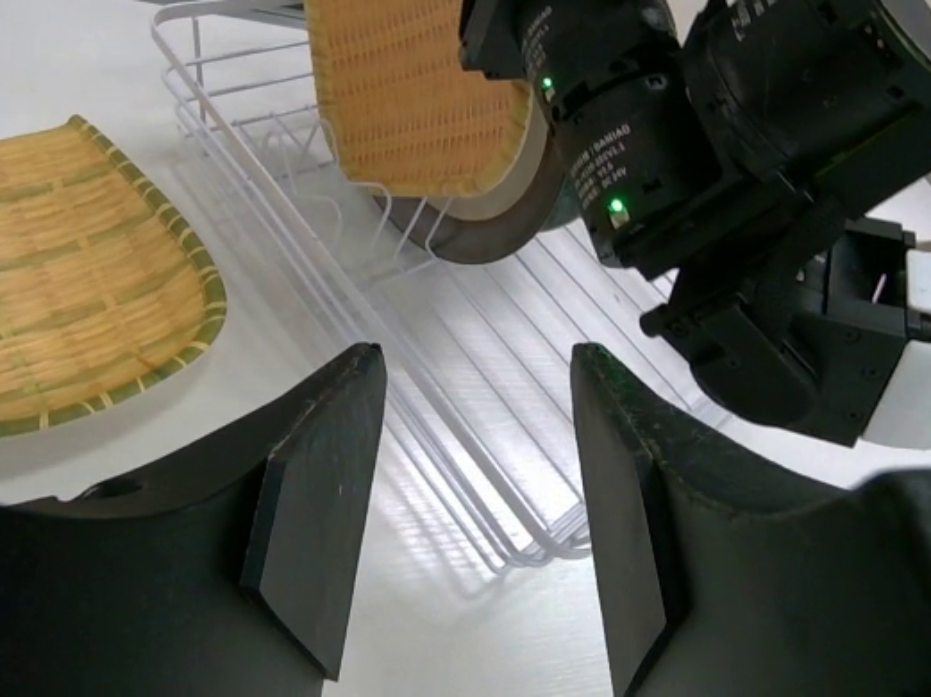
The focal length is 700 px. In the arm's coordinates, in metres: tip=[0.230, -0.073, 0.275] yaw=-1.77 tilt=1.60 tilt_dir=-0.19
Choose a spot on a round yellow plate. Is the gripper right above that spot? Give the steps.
Round yellow plate: pixel (408, 9)
Going straight down, the gripper lands at: (314, 649)
Error right in the image ≈ -0.019 m (measured in the arm's xy plane; from this camera angle, the point appears right of the landing spot)
Error up in the image ≈ 0.286 m
Image right, in the arm's axes = (cos(yaw), sin(yaw)) = (cos(-1.77), sin(-1.77)) = (-0.198, -0.980)
Image up, in the arm's axes = (-sin(yaw), cos(yaw)) = (0.980, -0.198)
Move = error right * image right + error up * image up = -0.019 * (-0.198, -0.980) + 0.286 * (0.980, -0.198) = (0.284, -0.038) m
Goal = tip + move = (0.230, -0.073) + (0.284, -0.038) = (0.514, -0.111) m
Length of the move = sqrt(0.284^2 + (-0.038)^2) = 0.287 m
Lined up (within 0.02 m)? 0.287 >= 0.02, so no
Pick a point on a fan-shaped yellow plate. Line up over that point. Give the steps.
Fan-shaped yellow plate: pixel (50, 277)
Going straight down, the gripper lands at: (314, 649)
Error right in the image ≈ -0.187 m
Error up in the image ≈ 0.185 m
Image right, in the arm's axes = (cos(yaw), sin(yaw)) = (cos(-1.77), sin(-1.77)) = (-0.198, -0.980)
Image up, in the arm's axes = (-sin(yaw), cos(yaw)) = (0.980, -0.198)
Move = error right * image right + error up * image up = -0.187 * (-0.198, -0.980) + 0.185 * (0.980, -0.198) = (0.218, 0.147) m
Goal = tip + move = (0.230, -0.073) + (0.218, 0.147) = (0.448, 0.074) m
Length of the move = sqrt(0.218^2 + 0.147^2) = 0.263 m
Lined up before moving (within 0.02 m)? 0.263 >= 0.02, so no
